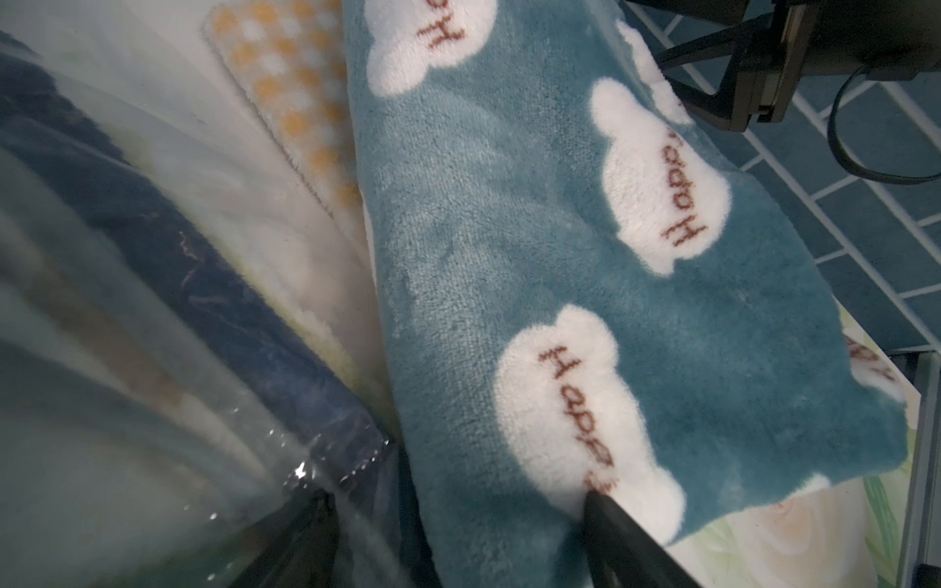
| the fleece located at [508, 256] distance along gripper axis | 4.1 centimetres |
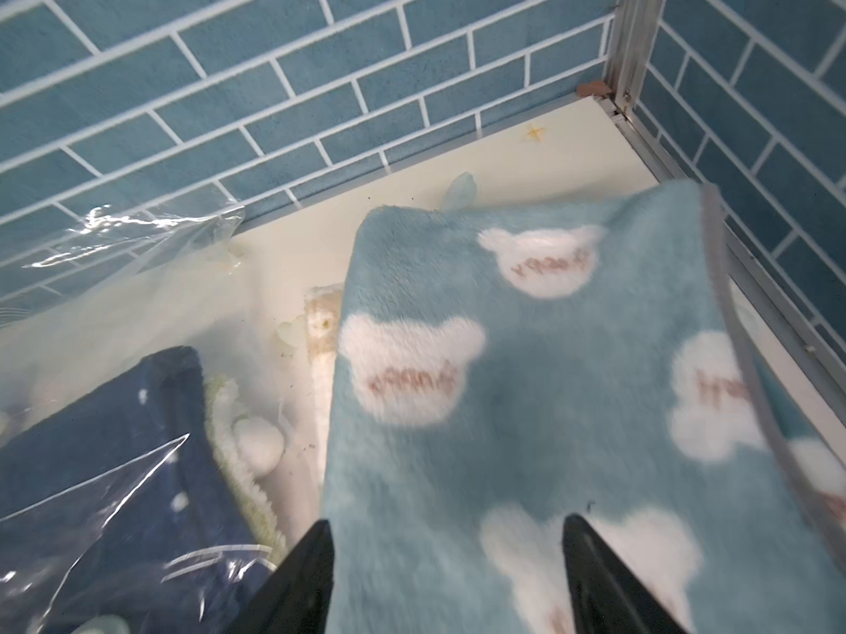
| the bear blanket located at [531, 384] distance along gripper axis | 8.7 centimetres |
